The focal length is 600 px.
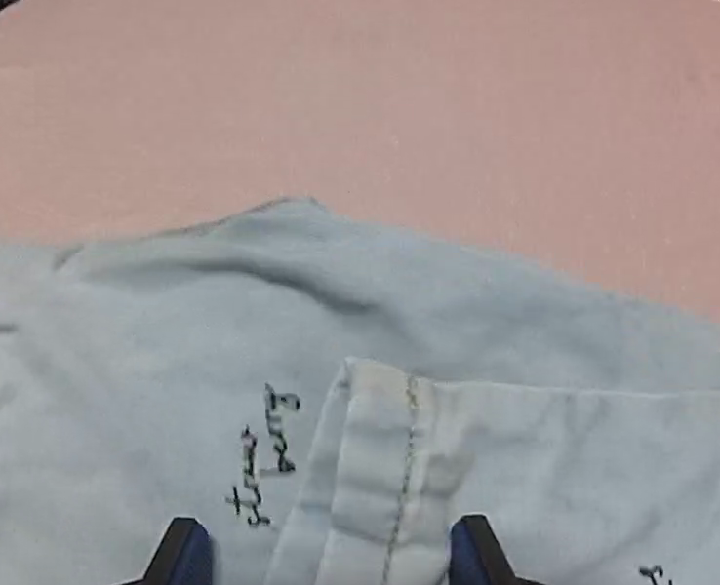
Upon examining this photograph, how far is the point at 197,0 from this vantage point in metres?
0.358

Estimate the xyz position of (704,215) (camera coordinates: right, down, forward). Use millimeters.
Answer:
(134, -34, 203)

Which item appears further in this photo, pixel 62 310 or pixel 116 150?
pixel 116 150

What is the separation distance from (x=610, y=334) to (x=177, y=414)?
0.367ft

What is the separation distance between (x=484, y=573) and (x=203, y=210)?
14.8 centimetres

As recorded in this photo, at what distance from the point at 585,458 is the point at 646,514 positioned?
1.9 centimetres

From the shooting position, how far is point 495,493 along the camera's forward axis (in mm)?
119

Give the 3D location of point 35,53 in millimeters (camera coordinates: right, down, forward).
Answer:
(-204, -163, 322)

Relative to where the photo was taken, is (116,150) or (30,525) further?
(116,150)

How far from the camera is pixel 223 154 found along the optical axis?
21.9 cm

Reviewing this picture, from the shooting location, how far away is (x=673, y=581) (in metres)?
0.103

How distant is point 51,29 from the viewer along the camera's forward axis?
1.153 ft

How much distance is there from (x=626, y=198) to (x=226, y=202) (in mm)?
145

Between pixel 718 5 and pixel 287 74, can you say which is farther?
pixel 718 5

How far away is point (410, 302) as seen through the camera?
154 mm

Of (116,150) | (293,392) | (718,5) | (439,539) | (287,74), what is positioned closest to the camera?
(439,539)

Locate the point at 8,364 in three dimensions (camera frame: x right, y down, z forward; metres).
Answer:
(-0.099, 0.017, 0.146)

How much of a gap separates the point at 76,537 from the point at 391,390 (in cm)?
8.0

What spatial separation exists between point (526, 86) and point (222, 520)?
0.237 metres

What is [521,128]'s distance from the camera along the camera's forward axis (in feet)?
0.780

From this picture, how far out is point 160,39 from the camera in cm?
31.2

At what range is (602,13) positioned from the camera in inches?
14.31

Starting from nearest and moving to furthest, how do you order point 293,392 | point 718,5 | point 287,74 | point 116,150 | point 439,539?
1. point 439,539
2. point 293,392
3. point 116,150
4. point 287,74
5. point 718,5
